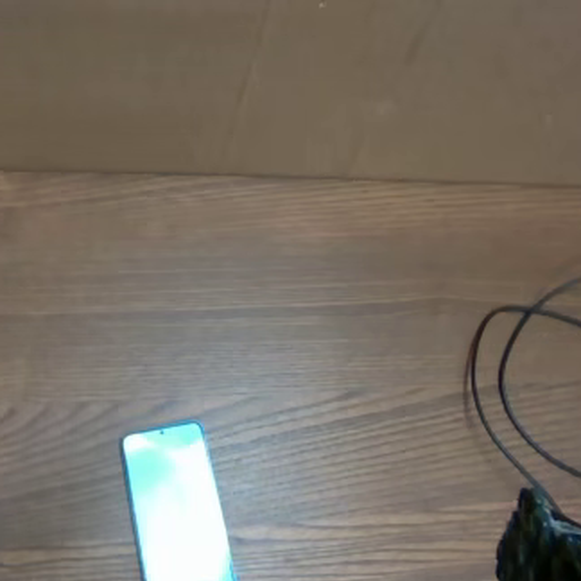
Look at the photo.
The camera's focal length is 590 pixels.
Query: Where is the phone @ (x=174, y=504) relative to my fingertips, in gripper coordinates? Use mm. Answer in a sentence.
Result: The fingertips will meet the phone @ (x=174, y=504) after a gripper-frame move of 53 mm left, 296 mm down and 320 mm forward.
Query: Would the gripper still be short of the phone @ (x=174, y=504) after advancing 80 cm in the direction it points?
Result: no
